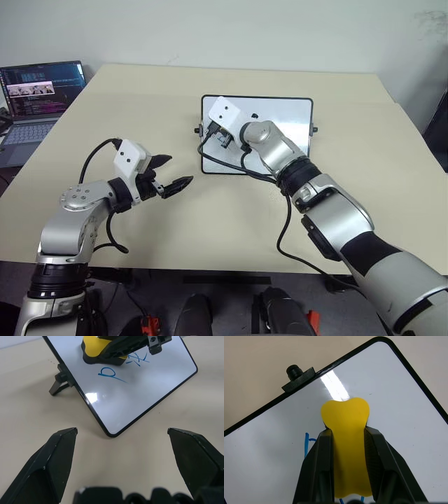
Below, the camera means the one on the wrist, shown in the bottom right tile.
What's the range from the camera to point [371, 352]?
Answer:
11.7 cm
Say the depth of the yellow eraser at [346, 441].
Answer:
9.6 cm
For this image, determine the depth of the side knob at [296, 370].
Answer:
10.7 cm
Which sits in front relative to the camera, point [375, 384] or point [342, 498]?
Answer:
point [342, 498]
